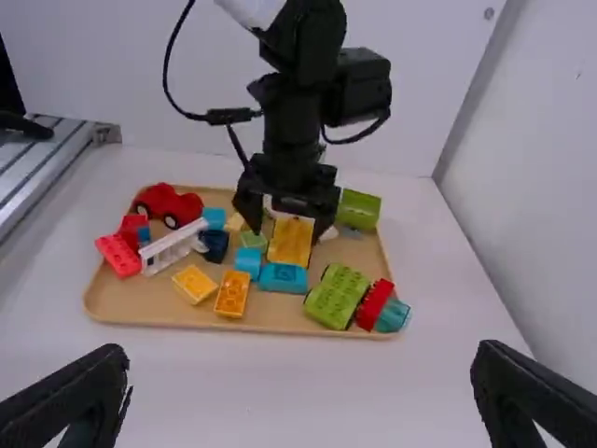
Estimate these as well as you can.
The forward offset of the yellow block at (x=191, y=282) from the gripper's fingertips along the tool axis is 12 in.
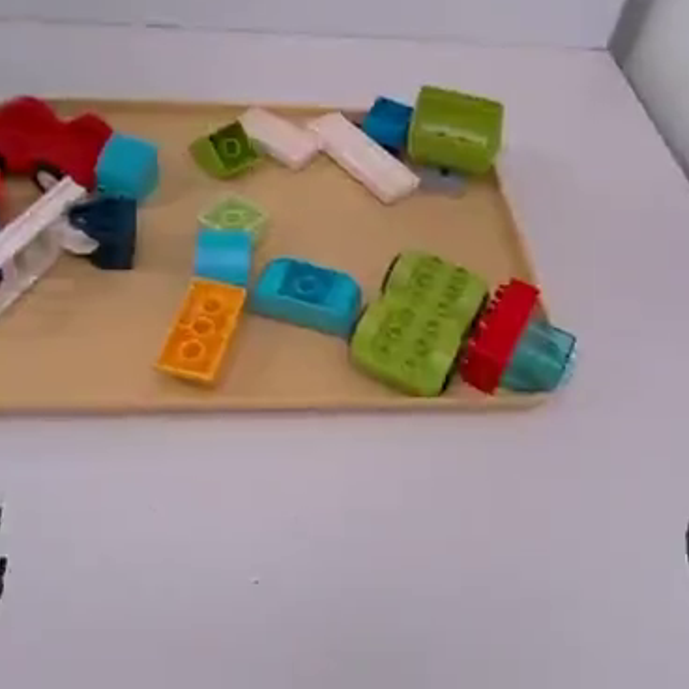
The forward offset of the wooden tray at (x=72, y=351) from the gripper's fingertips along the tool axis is 11 in.
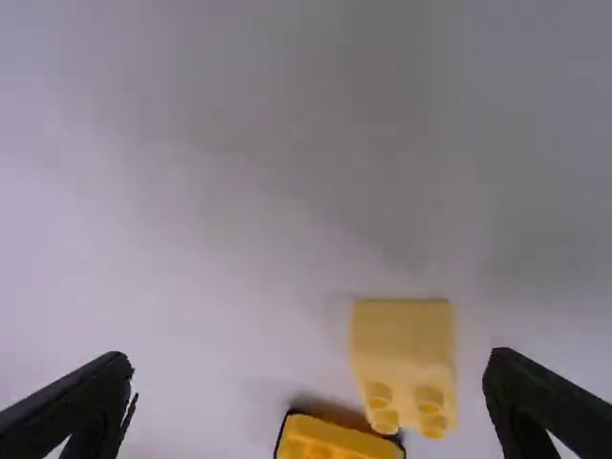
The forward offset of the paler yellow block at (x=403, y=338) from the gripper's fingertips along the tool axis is 1 in.
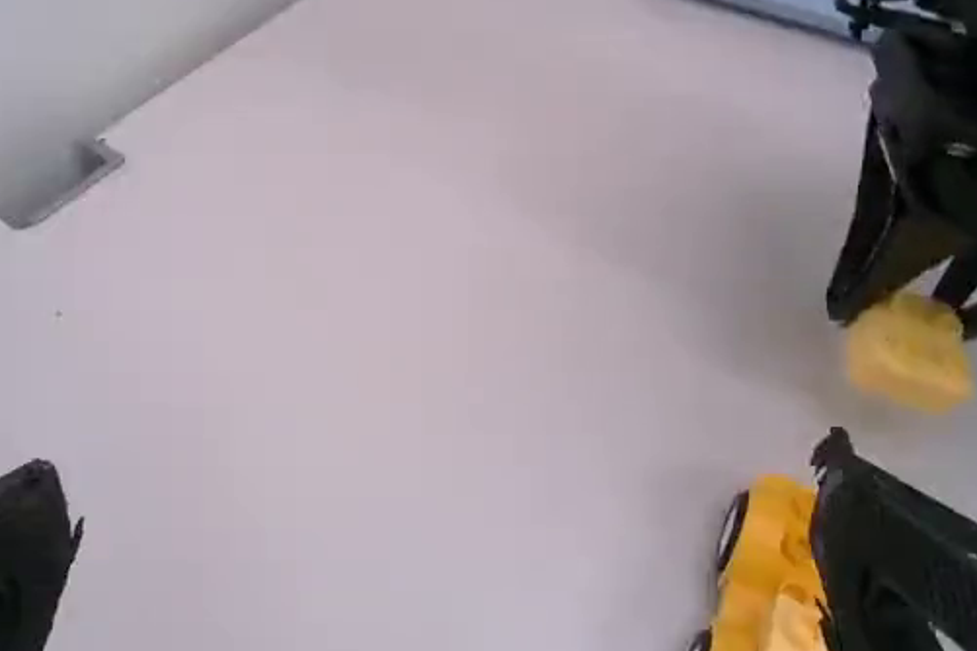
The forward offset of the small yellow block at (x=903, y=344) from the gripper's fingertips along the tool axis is 6 in.
